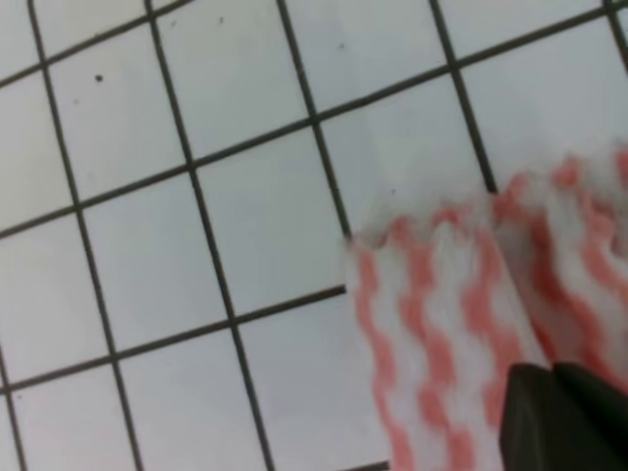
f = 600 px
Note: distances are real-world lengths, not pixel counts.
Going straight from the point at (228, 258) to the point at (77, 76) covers 7.8 cm.
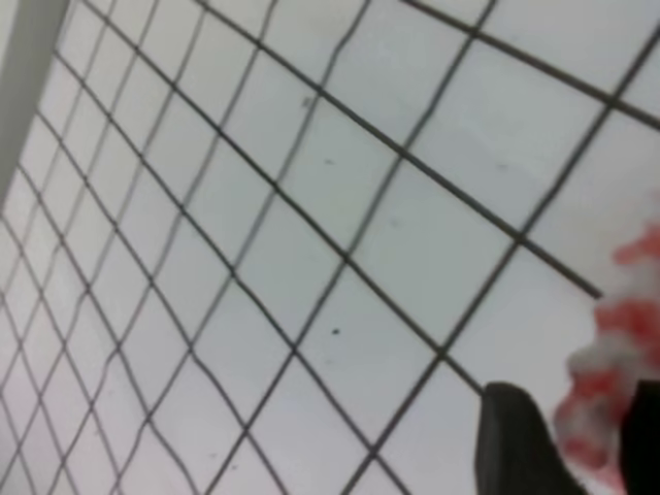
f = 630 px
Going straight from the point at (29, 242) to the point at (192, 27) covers 18.1 cm.
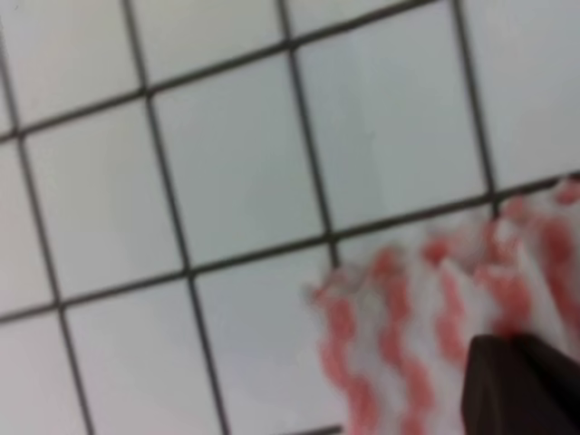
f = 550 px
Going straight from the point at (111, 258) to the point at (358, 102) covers 7.9 cm.
